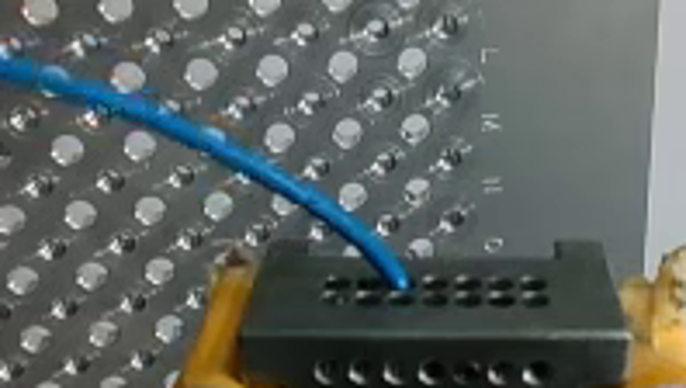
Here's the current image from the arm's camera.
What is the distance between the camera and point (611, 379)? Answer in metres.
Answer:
Estimated at 0.116 m.
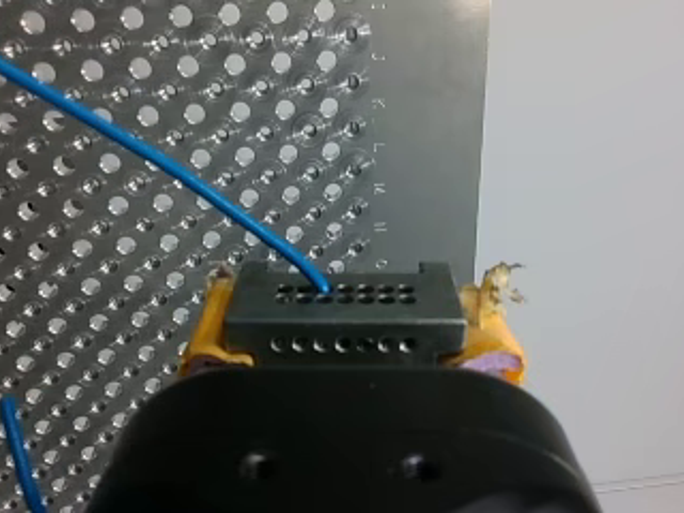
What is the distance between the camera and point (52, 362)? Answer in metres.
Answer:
Estimated at 0.339 m.
